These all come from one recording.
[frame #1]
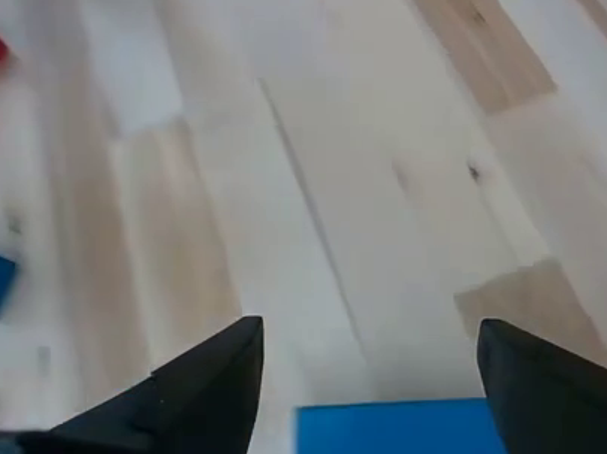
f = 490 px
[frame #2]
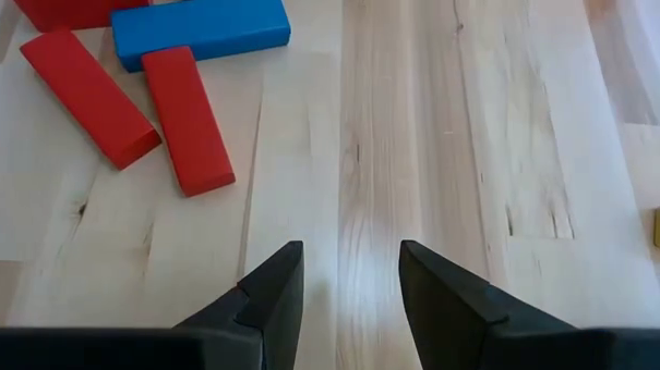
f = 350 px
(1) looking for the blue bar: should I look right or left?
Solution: left
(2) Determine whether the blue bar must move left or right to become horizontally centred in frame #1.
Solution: left
